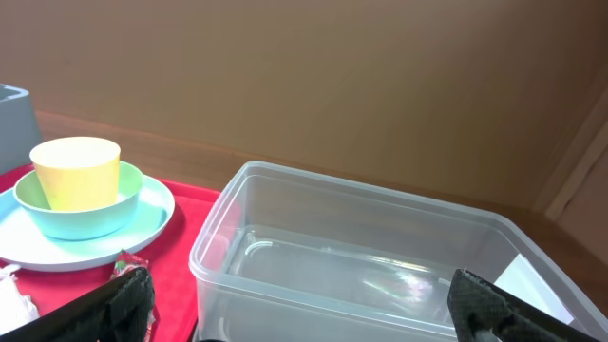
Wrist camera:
Considering only the image's vertical axis, the way the plate at (x=43, y=253) lies from the cup is down.
The sideways direction that takes the gripper away from the plate at (x=43, y=253) is right.
Shifting the plate at (x=43, y=253) onto where the light-blue bowl at (x=85, y=224) is means going, along the camera's axes, 0.038 m to the right, 0.027 m up and 0.006 m forward.
